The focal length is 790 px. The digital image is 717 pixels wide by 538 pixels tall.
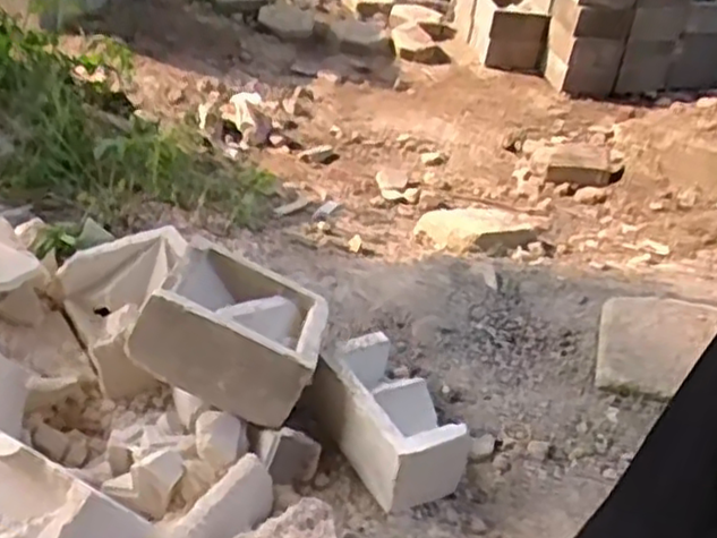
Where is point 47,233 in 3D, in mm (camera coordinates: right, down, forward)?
(-466, -51, 1193)

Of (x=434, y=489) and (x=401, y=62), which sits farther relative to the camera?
(x=401, y=62)

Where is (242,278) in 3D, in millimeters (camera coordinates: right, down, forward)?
(-150, 13, 1031)

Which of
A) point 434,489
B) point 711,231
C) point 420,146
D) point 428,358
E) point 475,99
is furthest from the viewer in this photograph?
point 475,99

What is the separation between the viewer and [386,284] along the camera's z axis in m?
1.225

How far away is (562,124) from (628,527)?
219.9 centimetres

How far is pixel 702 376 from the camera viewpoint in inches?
20.24

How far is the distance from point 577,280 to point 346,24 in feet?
5.746

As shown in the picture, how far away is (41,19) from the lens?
5.910 ft

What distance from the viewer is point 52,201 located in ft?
4.548

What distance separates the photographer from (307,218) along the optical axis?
181.0 cm

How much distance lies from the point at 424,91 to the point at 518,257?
1.191 m

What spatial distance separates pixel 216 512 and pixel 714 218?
1.429 metres

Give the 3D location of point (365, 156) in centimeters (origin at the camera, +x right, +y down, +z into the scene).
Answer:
(2.0, -30.6, 218.3)

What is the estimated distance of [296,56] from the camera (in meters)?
2.681

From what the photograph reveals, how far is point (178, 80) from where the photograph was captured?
2.330 metres

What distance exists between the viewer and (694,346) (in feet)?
3.549

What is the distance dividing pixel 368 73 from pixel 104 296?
180.8 centimetres

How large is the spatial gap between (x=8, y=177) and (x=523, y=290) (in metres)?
0.907

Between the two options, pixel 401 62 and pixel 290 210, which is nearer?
pixel 290 210

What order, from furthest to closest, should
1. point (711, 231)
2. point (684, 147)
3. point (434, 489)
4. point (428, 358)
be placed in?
point (684, 147) > point (711, 231) > point (428, 358) > point (434, 489)

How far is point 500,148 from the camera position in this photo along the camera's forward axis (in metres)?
2.305

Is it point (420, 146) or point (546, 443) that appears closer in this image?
point (546, 443)
